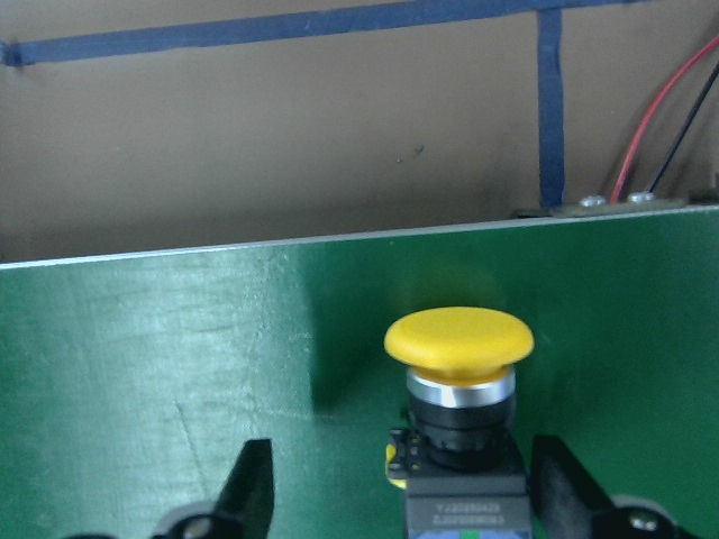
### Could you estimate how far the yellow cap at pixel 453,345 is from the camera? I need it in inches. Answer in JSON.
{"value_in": 5.6}

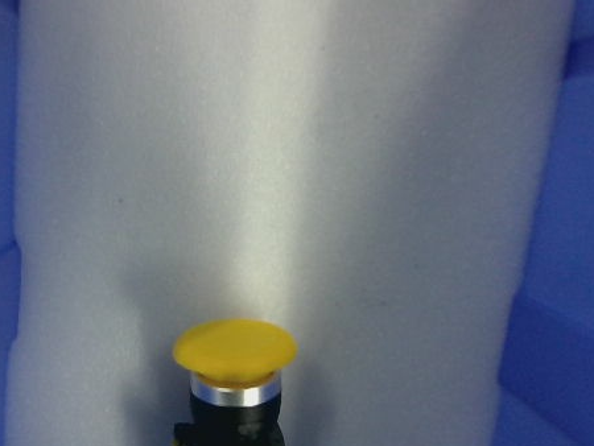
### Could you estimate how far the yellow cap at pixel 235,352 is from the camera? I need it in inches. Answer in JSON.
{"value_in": 7.4}

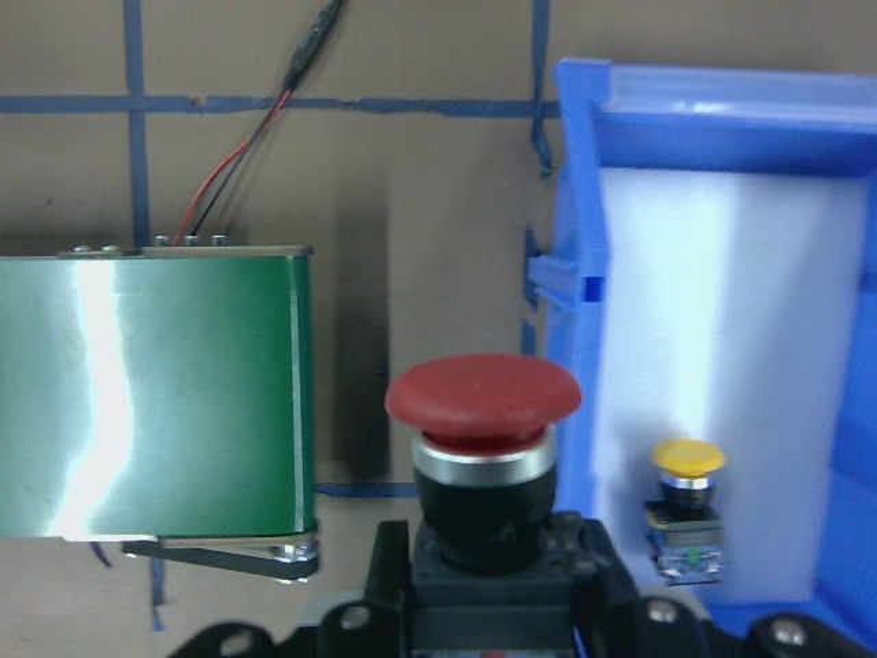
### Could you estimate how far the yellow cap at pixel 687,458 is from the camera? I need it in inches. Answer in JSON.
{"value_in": 14.0}

